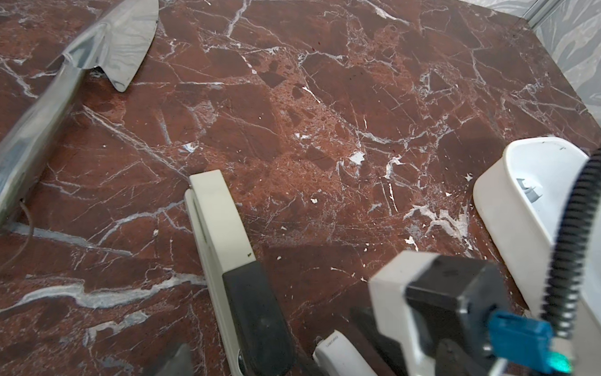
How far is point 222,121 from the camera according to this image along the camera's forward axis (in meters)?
0.30

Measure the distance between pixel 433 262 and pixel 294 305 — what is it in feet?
0.48

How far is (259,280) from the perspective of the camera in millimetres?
190

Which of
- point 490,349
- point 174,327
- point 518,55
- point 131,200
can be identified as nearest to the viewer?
point 490,349

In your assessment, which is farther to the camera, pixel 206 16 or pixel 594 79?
pixel 594 79

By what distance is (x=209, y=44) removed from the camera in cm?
34.3

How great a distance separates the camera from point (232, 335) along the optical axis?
0.685 ft

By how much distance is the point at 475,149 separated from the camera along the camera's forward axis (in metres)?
0.40

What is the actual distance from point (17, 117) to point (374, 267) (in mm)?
318

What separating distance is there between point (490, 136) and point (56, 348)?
1.688 ft

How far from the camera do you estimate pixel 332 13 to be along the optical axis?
447 millimetres

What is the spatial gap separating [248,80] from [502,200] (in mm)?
298

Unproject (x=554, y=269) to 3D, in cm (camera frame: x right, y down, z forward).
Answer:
(9.2, 2.7, 10.5)

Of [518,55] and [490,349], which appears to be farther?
[518,55]

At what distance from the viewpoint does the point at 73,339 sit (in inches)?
7.70

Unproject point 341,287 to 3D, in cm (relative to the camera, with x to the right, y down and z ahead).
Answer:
(3.7, 8.1, 26.1)

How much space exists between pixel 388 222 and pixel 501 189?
0.13 m

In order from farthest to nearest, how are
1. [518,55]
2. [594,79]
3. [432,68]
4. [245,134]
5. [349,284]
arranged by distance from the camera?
1. [594,79]
2. [518,55]
3. [432,68]
4. [245,134]
5. [349,284]

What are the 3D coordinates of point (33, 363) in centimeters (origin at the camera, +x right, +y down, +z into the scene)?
(-15.8, 9.7, 18.6)

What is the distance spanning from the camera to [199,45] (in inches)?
13.29

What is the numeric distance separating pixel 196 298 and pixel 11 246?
0.12 meters

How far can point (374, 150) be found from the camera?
347mm

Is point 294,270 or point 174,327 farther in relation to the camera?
point 294,270
